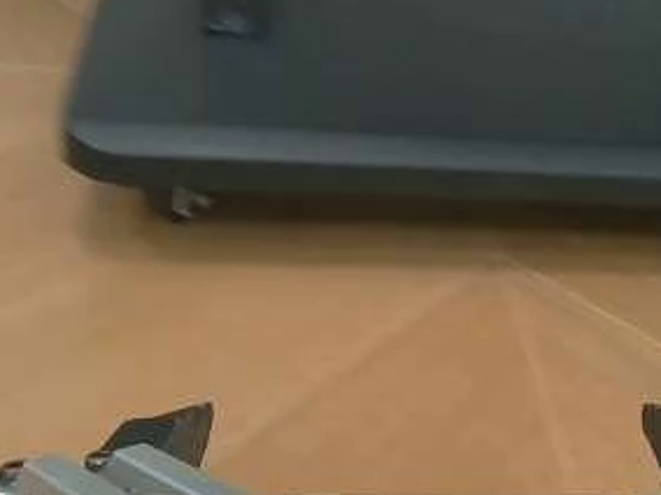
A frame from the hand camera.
(1) What distance separates the surface at (138,356) from the surface at (548,161)? In m, please.
Solution: It comes to 0.237 m.
(2) What's the distance from my viewpoint to the surface at (138,356)? In m, please.
Solution: Somewhere near 0.458 m.
(3) Estimate how far from the lens the surface at (364,475) is. In m, please.
Solution: Somewhere near 0.410 m.
(4) I need the actual distance from the surface at (562,486) to the surface at (47,396), not the on-screen one. In m, please.
Solution: Just about 0.240 m.
(5) which one is more distant the surface at (562,486) or the surface at (108,277)
Solution: The surface at (108,277) is further.
